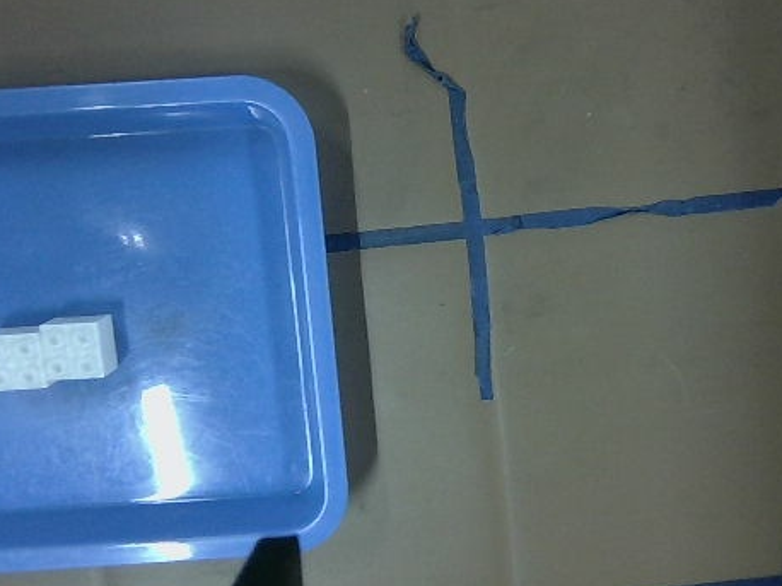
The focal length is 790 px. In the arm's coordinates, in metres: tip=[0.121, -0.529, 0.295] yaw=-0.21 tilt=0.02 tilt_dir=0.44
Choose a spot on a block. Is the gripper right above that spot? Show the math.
Block: pixel (11, 352)
Where the gripper would land: (492, 312)
Offset right in the picture: about -0.267 m
Offset up in the picture: about -0.013 m
Picture right, in the arm's axes = (cos(yaw), sin(yaw)) = (cos(-0.21), sin(-0.21)) = (0.978, -0.208)
Picture up, in the arm's axes = (-sin(yaw), cos(yaw)) = (0.208, 0.978)
Move = offset right * picture right + offset up * picture up = -0.267 * (0.978, -0.208) + (-0.013) * (0.208, 0.978) = (-0.264, 0.043) m
New position = tip + move = (0.121, -0.529) + (-0.264, 0.043) = (-0.143, -0.486) m
Distance to move = sqrt((-0.264)^2 + 0.043^2) = 0.267 m
Lined up (within 0.02 m)? 0.267 >= 0.02, so no
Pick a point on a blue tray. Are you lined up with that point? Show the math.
Blue tray: pixel (156, 204)
Where the gripper would land: (492, 312)
Offset right in the picture: about -0.188 m
Offset up in the picture: about 0.066 m
Picture right, in the arm's axes = (cos(yaw), sin(yaw)) = (cos(-0.21), sin(-0.21)) = (0.978, -0.208)
Picture up, in the arm's axes = (-sin(yaw), cos(yaw)) = (0.208, 0.978)
Move = offset right * picture right + offset up * picture up = -0.188 * (0.978, -0.208) + 0.066 * (0.208, 0.978) = (-0.170, 0.104) m
New position = tip + move = (0.121, -0.529) + (-0.170, 0.104) = (-0.049, -0.425) m
Distance to move = sqrt((-0.170)^2 + 0.104^2) = 0.199 m
Lined up (within 0.02 m)? 0.199 >= 0.02, so no
